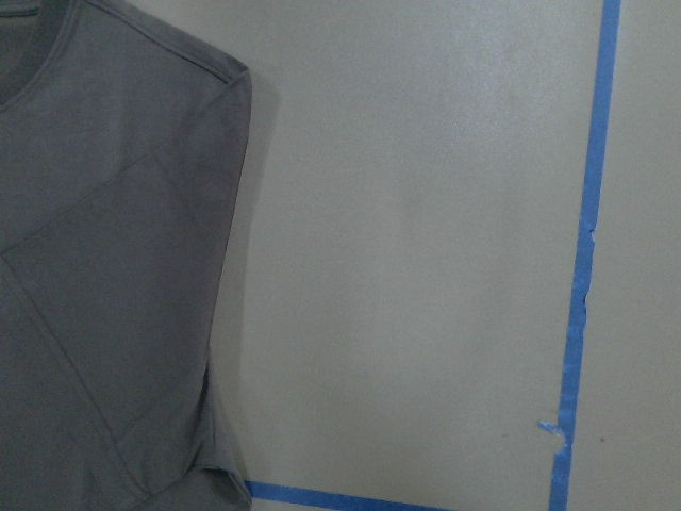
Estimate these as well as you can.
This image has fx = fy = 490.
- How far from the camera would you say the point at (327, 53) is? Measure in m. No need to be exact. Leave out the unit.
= 0.30
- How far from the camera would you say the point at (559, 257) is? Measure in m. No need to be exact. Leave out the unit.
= 0.29
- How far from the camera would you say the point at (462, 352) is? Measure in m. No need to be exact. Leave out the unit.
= 0.29
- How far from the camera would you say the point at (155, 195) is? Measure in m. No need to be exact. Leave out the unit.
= 0.31
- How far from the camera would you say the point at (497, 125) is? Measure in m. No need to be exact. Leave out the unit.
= 0.30
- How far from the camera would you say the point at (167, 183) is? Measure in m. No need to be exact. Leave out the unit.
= 0.31
